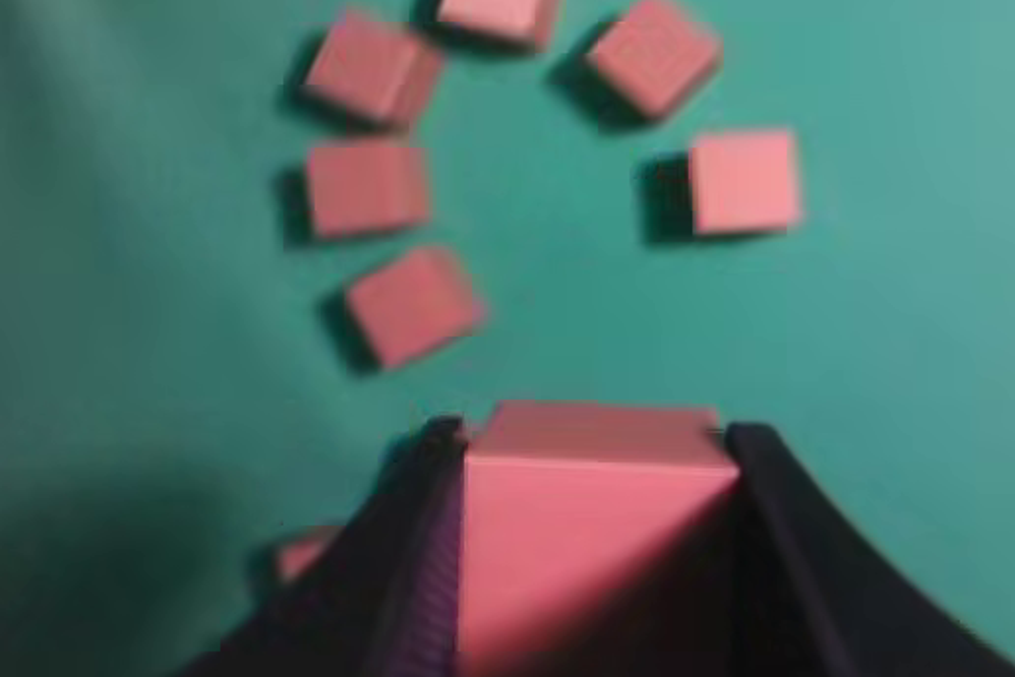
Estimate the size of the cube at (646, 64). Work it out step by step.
Actual size ≈ 3.2 cm
Edge pixels: (620, 92), (692, 19)
Apparent size = √((692 - 620)² + (92 - 19)²) = 103 px
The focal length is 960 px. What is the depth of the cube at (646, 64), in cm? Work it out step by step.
Depth = focal length × actual size / apparent size = 960 × 3.2 / 103 = 29.8 cm
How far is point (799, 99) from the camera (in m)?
0.328
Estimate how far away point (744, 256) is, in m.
0.325
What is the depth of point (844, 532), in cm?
9.0
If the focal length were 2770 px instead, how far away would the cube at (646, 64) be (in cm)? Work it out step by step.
Depth = focal length × actual size / apparent size = 2770 × 3.2 / 103 = 86.1 cm
